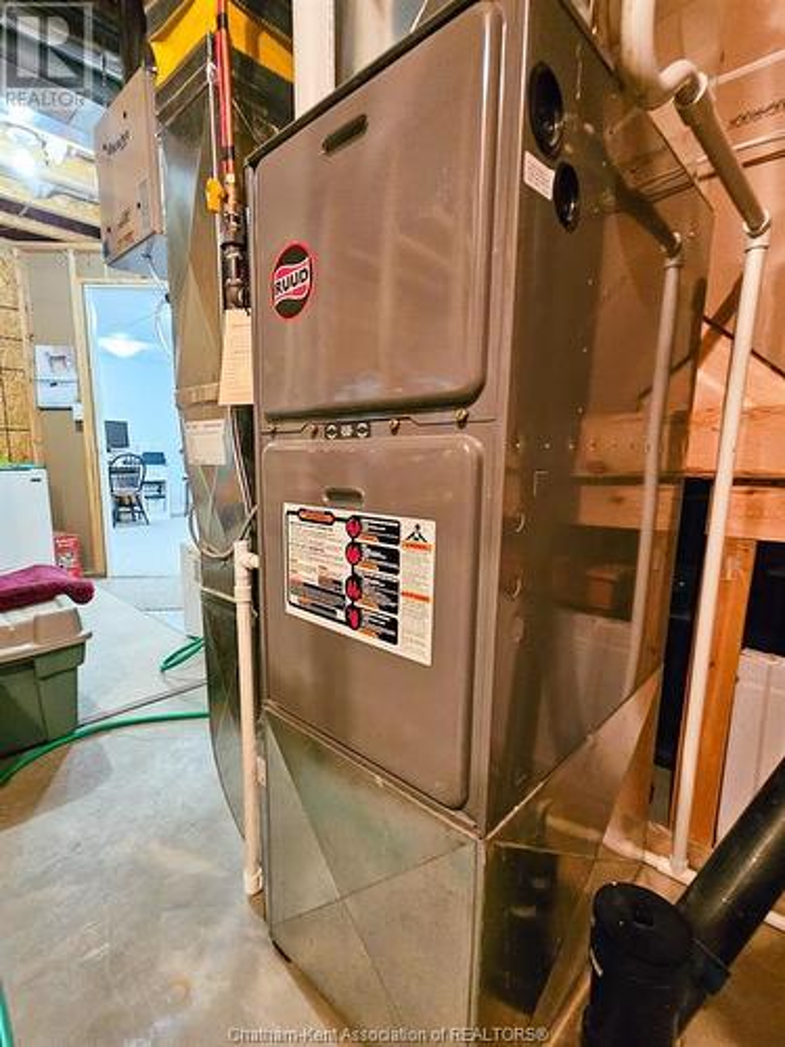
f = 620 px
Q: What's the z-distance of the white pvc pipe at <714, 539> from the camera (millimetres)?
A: about 1220 millimetres
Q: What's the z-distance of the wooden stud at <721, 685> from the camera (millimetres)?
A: about 1324 millimetres
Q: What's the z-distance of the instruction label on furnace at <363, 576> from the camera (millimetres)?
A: about 887 millimetres
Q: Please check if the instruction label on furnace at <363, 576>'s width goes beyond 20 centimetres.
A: yes
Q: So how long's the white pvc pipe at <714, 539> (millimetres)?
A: about 1214 millimetres
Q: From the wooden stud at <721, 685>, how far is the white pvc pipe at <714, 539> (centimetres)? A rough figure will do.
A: about 34 centimetres
